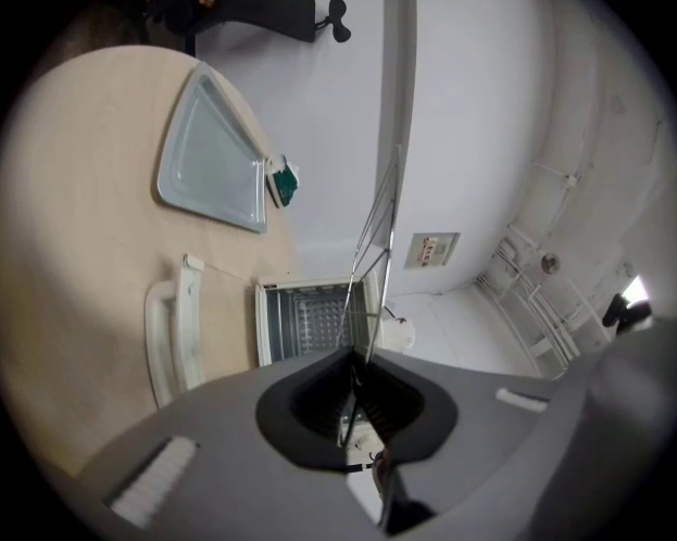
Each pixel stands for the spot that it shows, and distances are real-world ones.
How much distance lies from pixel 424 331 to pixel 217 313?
1.87 metres

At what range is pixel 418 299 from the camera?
1.88 metres

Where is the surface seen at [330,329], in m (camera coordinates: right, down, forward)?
(-0.027, 0.205, 0.547)

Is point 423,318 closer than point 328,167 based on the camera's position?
No

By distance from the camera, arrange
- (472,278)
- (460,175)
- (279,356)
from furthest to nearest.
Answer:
(472,278)
(460,175)
(279,356)

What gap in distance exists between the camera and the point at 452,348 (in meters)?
1.42

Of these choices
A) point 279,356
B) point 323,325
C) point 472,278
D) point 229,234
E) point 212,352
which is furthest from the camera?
point 472,278

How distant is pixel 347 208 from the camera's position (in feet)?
4.17

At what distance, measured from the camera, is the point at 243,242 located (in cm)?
31.9

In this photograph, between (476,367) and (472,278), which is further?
(472,278)

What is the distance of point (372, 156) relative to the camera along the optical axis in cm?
100.5

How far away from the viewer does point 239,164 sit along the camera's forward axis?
288mm

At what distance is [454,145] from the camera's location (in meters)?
0.81

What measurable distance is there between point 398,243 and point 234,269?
134.0cm

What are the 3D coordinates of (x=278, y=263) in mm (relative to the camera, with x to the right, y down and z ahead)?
(-205, -24, 546)

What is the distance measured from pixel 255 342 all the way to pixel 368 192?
4.041 ft

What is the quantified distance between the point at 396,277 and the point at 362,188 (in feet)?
3.20

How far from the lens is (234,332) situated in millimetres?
251

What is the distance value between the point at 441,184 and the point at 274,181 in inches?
47.12

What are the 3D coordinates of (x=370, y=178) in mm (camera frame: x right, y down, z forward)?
(231, -689, 1117)

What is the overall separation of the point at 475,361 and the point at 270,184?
2.20 m

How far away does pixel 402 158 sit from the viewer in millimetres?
939

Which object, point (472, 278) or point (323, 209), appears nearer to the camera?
point (323, 209)
